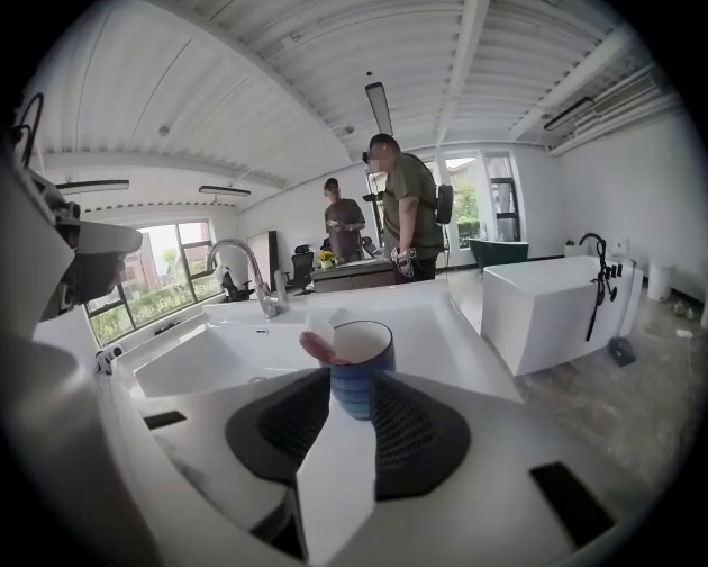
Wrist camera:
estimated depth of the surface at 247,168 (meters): 2.19
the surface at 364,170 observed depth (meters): 2.86
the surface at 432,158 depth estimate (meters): 2.44
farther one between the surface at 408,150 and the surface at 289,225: surface at 289,225
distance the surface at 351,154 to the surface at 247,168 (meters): 1.81
